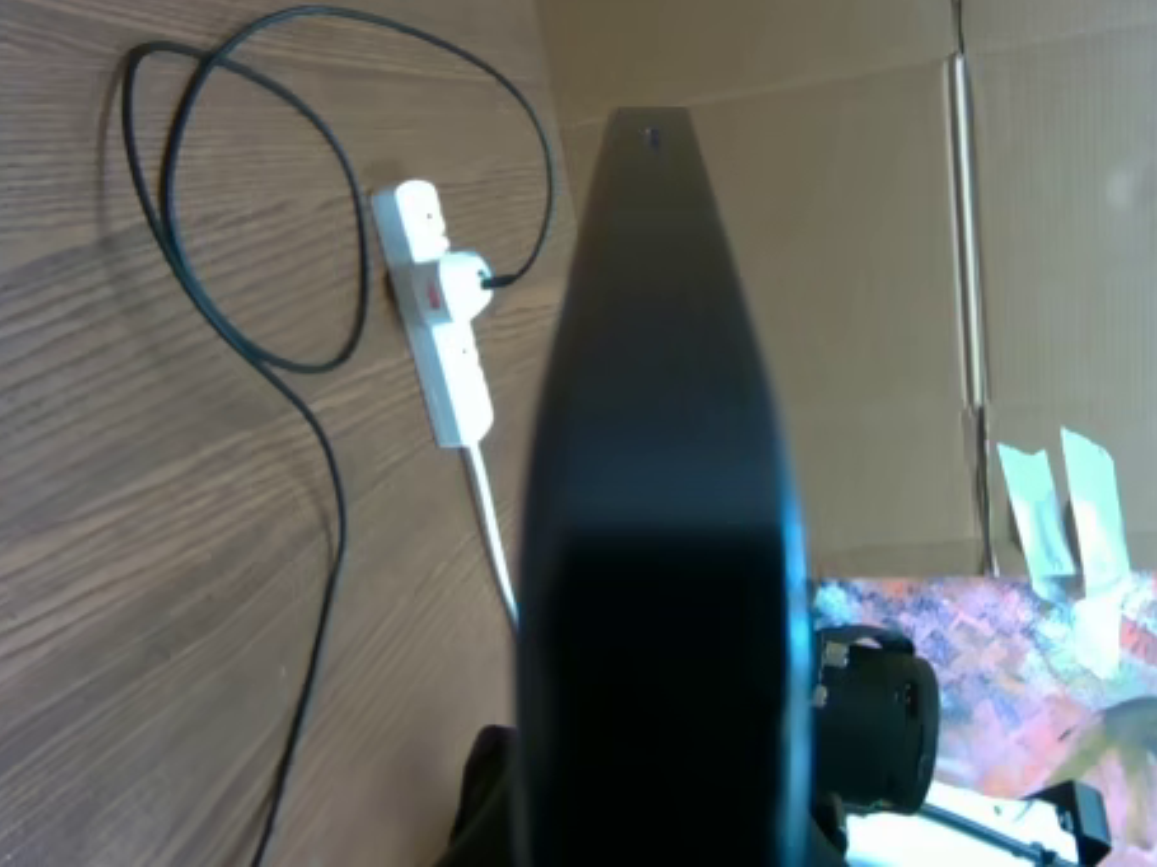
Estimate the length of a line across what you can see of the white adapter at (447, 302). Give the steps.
Real span ≈ 20.2 cm
Endpoints: (413, 182), (484, 432)
Apparent span = √((484 - 413)² + (432 - 182)²) = 260 px
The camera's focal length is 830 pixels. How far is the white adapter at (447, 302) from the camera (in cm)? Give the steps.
Depth = focal length × real span / apparent span = 830 × 20.2 / 260 = 64.5 cm
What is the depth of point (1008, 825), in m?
0.388
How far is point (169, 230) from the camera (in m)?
0.429
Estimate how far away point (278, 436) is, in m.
0.495
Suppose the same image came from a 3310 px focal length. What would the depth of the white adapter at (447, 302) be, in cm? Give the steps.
Depth = focal length × real span / apparent span = 3310 × 20.2 / 260 = 257.2 cm
